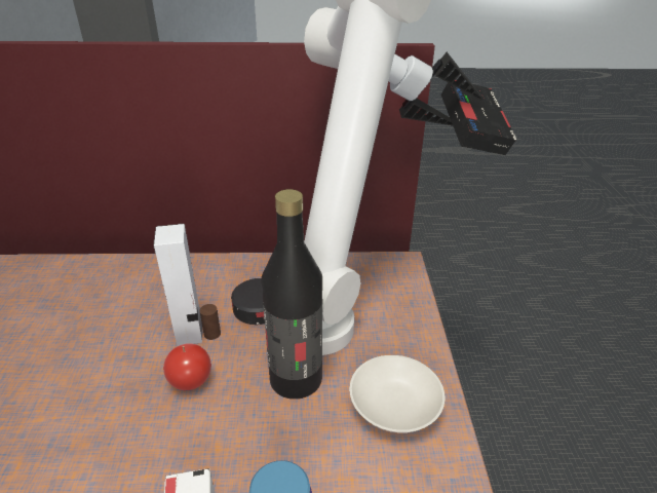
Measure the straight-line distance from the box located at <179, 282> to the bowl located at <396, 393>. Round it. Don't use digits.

thirteen inches

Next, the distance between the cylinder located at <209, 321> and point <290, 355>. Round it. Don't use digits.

seven inches

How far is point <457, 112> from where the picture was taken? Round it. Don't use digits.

thirty-six inches

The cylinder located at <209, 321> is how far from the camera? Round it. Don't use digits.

thirty inches

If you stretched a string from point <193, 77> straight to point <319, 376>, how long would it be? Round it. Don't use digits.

twenty-three inches

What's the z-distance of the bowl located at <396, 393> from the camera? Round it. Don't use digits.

twenty-eight inches

